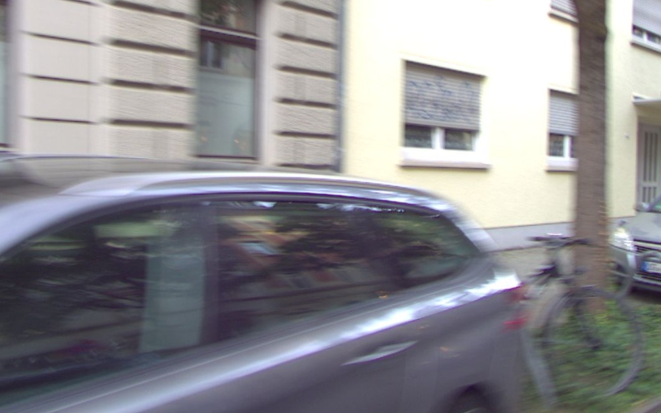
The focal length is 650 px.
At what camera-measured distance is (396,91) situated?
9.34m

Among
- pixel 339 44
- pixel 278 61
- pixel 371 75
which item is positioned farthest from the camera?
pixel 371 75

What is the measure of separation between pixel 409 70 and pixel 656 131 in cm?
1033

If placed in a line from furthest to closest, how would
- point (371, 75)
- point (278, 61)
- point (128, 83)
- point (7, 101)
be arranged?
point (371, 75), point (278, 61), point (128, 83), point (7, 101)

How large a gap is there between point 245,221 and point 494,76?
31.5 feet

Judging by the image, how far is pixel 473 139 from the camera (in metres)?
11.3

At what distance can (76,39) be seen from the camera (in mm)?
6014

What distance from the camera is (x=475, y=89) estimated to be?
10.9m

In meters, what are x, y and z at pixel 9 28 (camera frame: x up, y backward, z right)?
(1.58, -5.77, -2.96)

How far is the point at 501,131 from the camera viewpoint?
1130 cm

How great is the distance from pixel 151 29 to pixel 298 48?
77.7 inches

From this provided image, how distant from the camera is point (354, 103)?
876 centimetres

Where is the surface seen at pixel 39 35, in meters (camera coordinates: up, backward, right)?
(1.51, -5.76, -2.67)

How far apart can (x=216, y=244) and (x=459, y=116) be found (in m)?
7.91

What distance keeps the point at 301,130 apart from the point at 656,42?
11.5 meters

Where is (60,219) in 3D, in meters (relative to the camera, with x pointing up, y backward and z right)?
(-0.03, -1.59, -0.68)

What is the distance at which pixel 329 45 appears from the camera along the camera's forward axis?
26.7 feet

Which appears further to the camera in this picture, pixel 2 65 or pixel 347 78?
pixel 347 78

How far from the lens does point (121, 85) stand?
244 inches

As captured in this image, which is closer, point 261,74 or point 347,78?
point 261,74

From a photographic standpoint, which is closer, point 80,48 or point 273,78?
point 80,48

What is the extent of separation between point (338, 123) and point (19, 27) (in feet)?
13.1

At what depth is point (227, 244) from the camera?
335 cm
